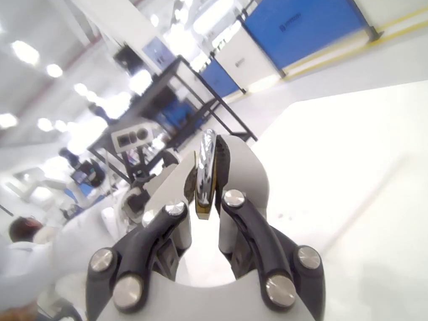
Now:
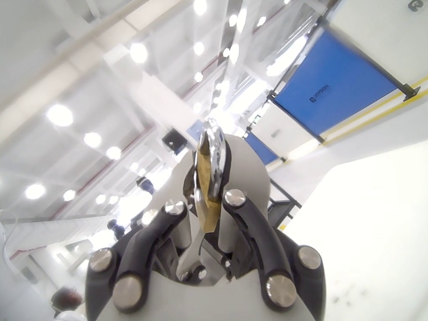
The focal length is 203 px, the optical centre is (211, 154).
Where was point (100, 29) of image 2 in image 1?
out of view
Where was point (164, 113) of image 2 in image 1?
[114, 25]
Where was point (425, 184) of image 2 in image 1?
[369, 126]
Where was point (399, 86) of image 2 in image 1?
[366, 27]
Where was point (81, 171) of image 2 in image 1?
[17, 92]
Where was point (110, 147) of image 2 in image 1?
[49, 63]
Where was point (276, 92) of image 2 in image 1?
[247, 13]
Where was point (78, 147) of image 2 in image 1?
[10, 63]
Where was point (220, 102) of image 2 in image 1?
[182, 18]
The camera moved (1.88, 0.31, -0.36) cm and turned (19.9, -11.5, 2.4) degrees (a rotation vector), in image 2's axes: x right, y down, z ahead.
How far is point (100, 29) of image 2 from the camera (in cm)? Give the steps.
In image 1: out of view, so can't triangulate
Depth by eye ≈ 255.2 cm
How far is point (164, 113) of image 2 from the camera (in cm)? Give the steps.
In image 1: (114, 25)
Lens distortion: small
Without the rotation = (114, 25) rotated by (-19.9, 11.5, -2.4) degrees = (166, 116)
Parallax in y = 116 - 113 = 3 px, too small to triangulate
Depth by eye ≈ 270.5 cm
